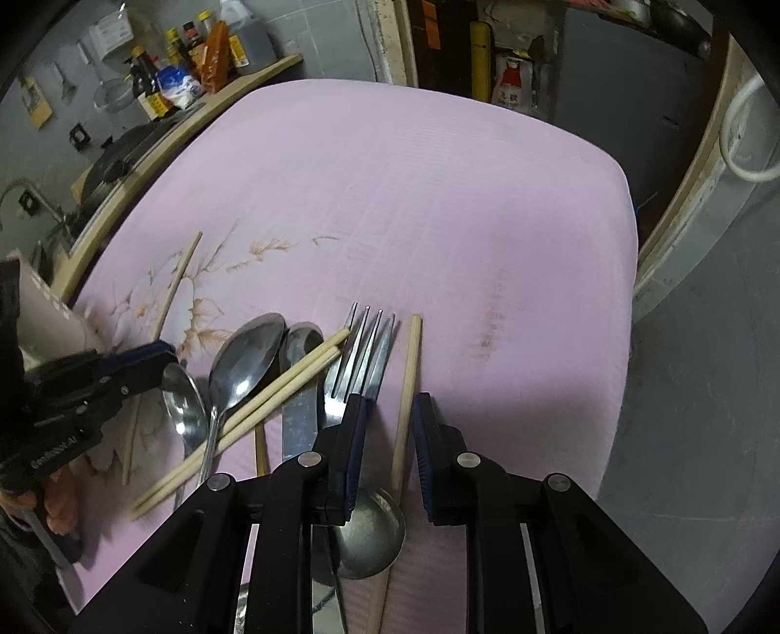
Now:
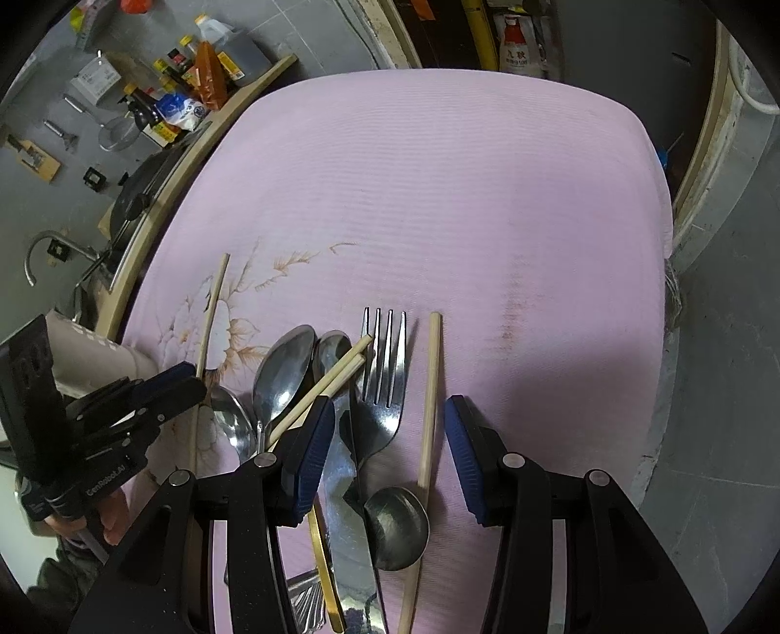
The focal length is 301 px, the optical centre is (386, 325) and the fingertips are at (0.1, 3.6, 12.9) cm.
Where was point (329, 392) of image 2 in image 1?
[297, 383]
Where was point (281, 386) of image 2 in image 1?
[240, 373]
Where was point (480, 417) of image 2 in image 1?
[441, 415]
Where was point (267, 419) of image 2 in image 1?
[223, 407]
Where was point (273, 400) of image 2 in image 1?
[231, 388]
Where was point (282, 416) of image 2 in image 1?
[241, 405]
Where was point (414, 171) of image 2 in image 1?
[408, 178]
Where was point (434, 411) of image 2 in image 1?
[409, 412]
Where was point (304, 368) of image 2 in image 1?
[270, 358]
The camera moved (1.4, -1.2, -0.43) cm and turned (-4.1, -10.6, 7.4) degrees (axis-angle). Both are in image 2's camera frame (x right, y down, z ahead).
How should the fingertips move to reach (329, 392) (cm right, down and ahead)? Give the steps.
In image 1: (297, 383)
Lens distortion: small
Corrected for the turn = (297, 383) rotated by (4.1, 10.6, -7.4) degrees = (362, 366)
Shift in x = 362 - 329 = 33 px
Pixels from centre = 362 - 386 = -24 px
Depth = (focal length * move right - pixels from centre * move ahead) / shift = (301 * 1.4 - (-24) * (-0.43)) / 33 = (421.4 - 10.32) / 33 = 411.08 / 33 = 12.5 cm
Right of the camera: about -2.5 cm
Down from the camera: about 2.9 cm
Offset = (right, down, depth) - fingertips = (-2.5, 2.9, 12.5) - (0.1, 3.6, 12.9) = (-2.6, -0.7, -0.4) cm
Between the fingers? maybe
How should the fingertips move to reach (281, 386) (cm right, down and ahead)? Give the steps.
In image 1: (240, 373)
Lens distortion: too large to triangulate
Estimated depth: about 14.5 cm
Right of the camera: about -5.4 cm
Down from the camera: about 3.1 cm
Offset = (right, down, depth) - fingertips = (-5.4, 3.1, 14.5) - (0.1, 3.6, 12.9) = (-5.5, -0.5, 1.6) cm
Between the fingers? no
